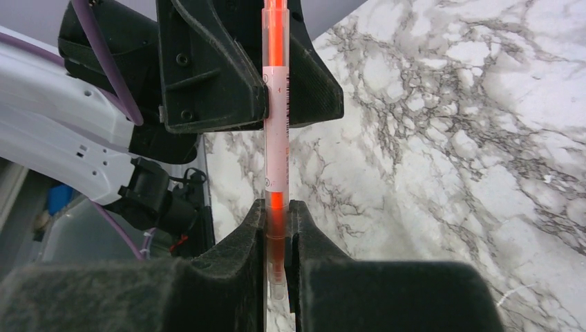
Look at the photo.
**For a vector drawn from the marble near column 440, row 176 to the orange pen near column 275, row 138 in image coordinates, does its horizontal component point left or right?**
left

**In the camera image, which way does the gripper travel when it goes straight from the orange pen near column 275, row 138 over to the marble near column 440, row 176: left or right?**
right

**When painting this scene from back to front, would the orange pen near column 275, row 138 be painted after the marble near column 440, row 176?**
yes

**Would a student be correct in claiming the camera is closer to the marble near column 440, row 176 than to the orange pen near column 275, row 138?**
no

